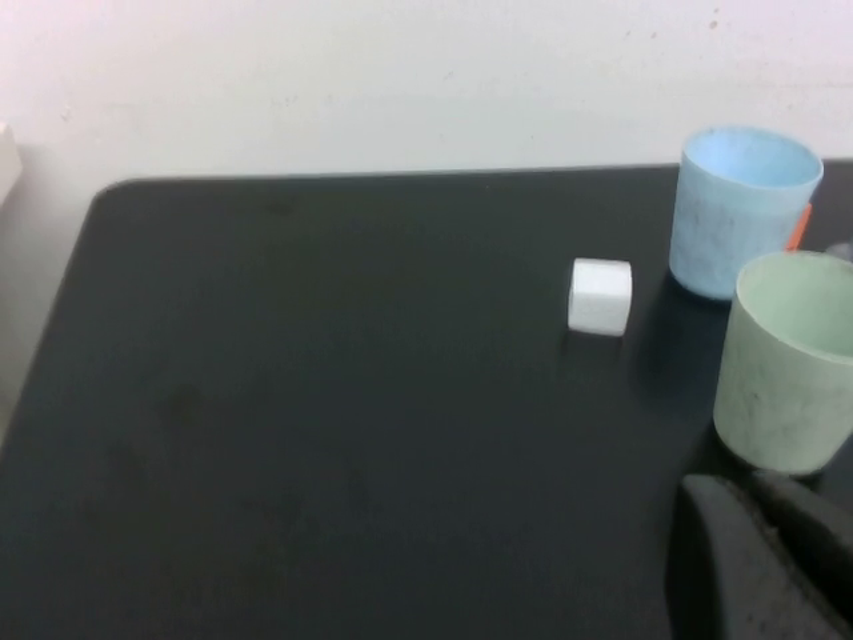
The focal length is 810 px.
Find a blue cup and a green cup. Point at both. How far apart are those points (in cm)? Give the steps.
Blue cup: at (743, 206), depth ≈ 46.2 cm
Green cup: at (789, 362), depth ≈ 36.6 cm
Gap across the image ≈ 8.6 cm
Depth gap = 46.2 − 36.6 = 9.6 cm
Straight-line distance = √(gap across the image² + depth gap²) = √(8.6² + 9.6²) = 12.9 cm
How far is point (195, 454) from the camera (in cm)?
40.1
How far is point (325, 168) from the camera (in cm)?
63.4
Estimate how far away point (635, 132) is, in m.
0.649
